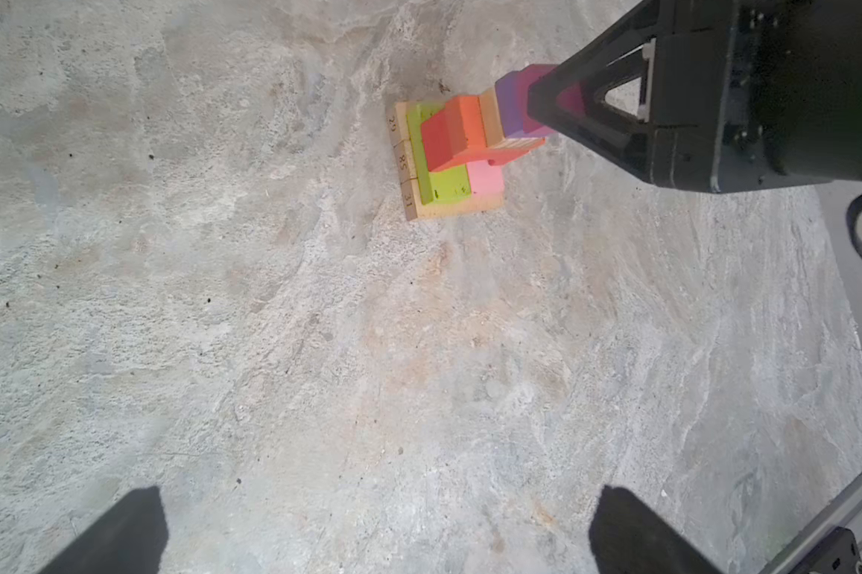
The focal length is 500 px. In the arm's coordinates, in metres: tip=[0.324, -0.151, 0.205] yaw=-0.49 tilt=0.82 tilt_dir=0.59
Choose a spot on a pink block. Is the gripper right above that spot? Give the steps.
Pink block: pixel (486, 177)
Where the gripper would land: (208, 415)
Gap right in the picture ≈ 0.165 m
Gap up in the picture ≈ 0.137 m
Picture right, in the arm's axes = (cos(yaw), sin(yaw)) = (cos(-0.49), sin(-0.49)) = (0.882, -0.471)
Picture up, in the arm's axes = (-sin(yaw), cos(yaw)) = (0.471, 0.882)
Move = gap right · picture right + gap up · picture up = 0.165 · (0.882, -0.471) + 0.137 · (0.471, 0.882) = (0.210, 0.043) m
Target = tip + move = (0.324, -0.151) + (0.210, 0.043) = (0.534, -0.108) m
Length of the move = √(0.210² + 0.043²) = 0.214 m
Lined up (within 0.02 m)? 0.214 ≥ 0.02, so no
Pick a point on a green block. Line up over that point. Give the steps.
Green block: pixel (440, 187)
Where the gripper would land: (208, 415)
Gap right in the picture ≈ 0.132 m
Gap up in the picture ≈ 0.127 m
Picture right, in the arm's axes = (cos(yaw), sin(yaw)) = (cos(-0.49), sin(-0.49)) = (0.882, -0.471)
Picture up, in the arm's axes = (-sin(yaw), cos(yaw)) = (0.471, 0.882)
Move = gap right · picture right + gap up · picture up = 0.132 · (0.882, -0.471) + 0.127 · (0.471, 0.882) = (0.176, 0.050) m
Target = tip + move = (0.324, -0.151) + (0.176, 0.050) = (0.500, -0.101) m
Length of the move = √(0.176² + 0.050²) = 0.183 m
Lined up to begin with (within 0.02 m)? 0.183 ≥ 0.02, so no
